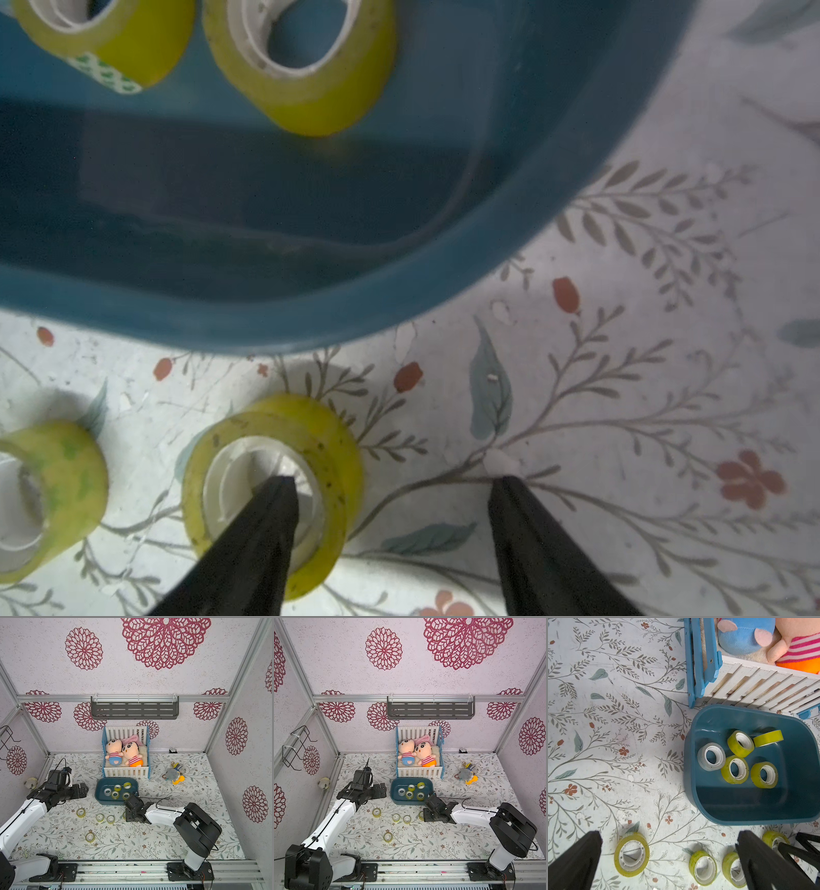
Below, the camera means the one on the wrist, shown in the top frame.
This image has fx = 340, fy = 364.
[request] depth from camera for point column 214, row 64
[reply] roughly 10.5 centimeters
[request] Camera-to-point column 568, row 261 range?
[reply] roughly 9.8 centimeters
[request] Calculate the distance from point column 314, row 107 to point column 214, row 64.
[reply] roughly 4.8 centimeters
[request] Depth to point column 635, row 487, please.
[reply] roughly 9.8 centimeters
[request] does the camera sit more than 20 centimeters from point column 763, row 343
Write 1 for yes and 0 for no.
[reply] 0
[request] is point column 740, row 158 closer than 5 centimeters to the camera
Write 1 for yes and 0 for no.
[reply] 0
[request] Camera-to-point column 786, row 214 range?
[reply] roughly 9.2 centimeters
